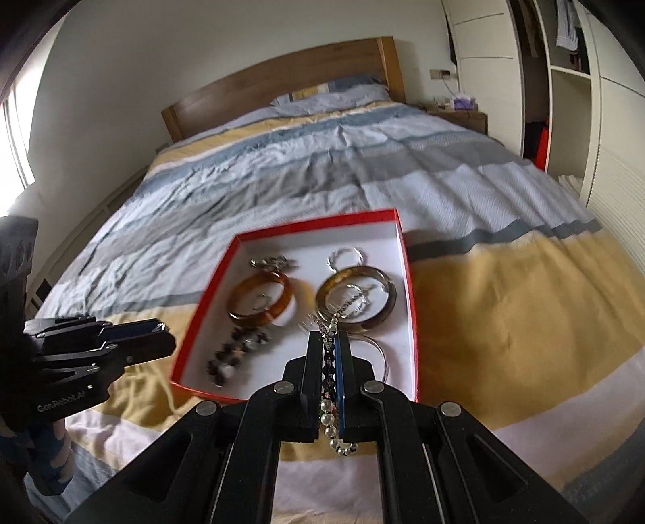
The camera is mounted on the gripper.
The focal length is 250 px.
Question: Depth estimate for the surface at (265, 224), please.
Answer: 14.5 inches

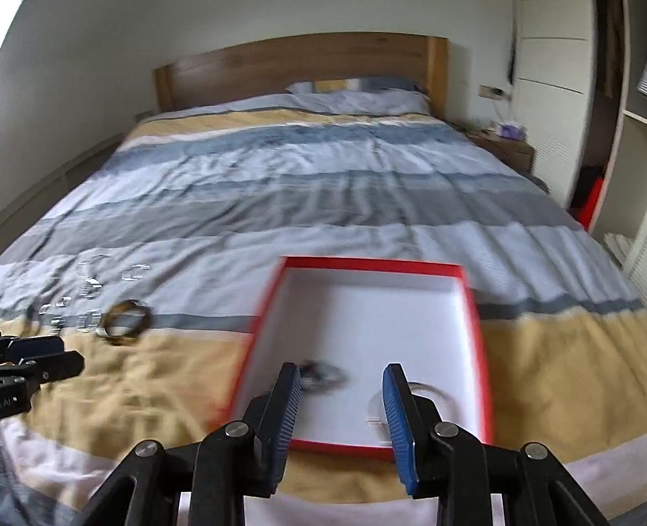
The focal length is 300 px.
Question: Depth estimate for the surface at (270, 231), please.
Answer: 18.8 inches

